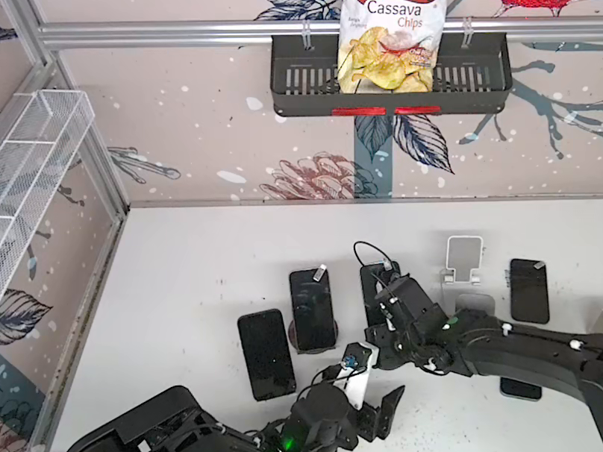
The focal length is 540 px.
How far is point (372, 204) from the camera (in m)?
1.27
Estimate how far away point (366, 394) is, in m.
0.78
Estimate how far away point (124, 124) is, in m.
1.12
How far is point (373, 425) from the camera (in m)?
0.78
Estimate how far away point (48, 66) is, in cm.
96.4
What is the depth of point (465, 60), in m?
0.96
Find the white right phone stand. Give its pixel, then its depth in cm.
(462, 259), 102.1 cm
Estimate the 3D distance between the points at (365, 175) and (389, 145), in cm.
9.4
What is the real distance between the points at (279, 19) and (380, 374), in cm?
65.8
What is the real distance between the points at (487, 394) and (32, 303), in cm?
81.3
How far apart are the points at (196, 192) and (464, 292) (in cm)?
64.4
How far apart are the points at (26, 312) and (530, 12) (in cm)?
103.0
